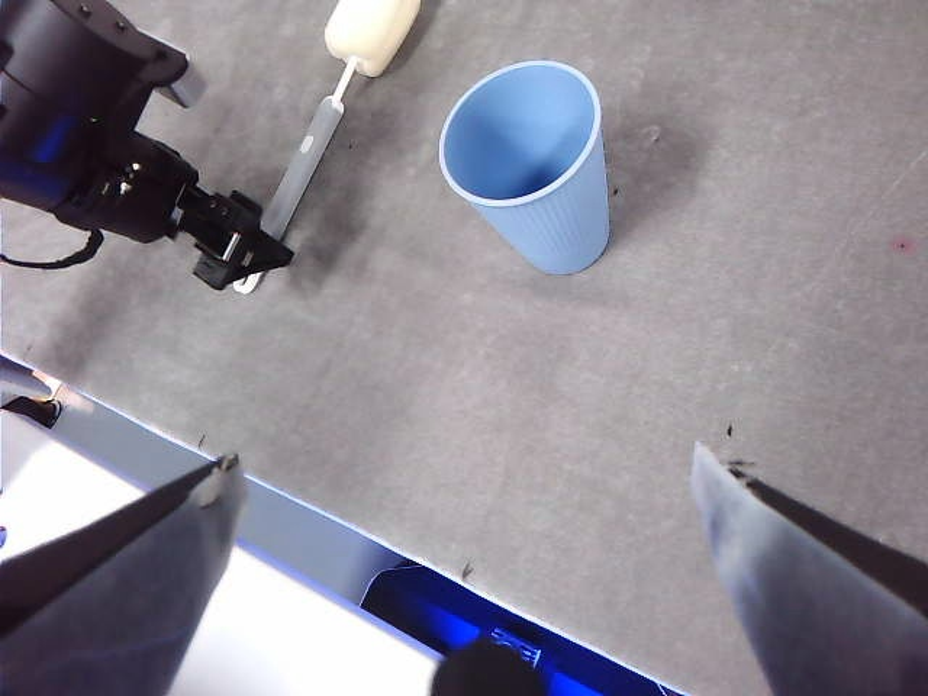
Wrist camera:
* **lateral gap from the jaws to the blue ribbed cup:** 1.0in right
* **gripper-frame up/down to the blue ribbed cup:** 1.7in up
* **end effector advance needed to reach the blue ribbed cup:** 11.0in
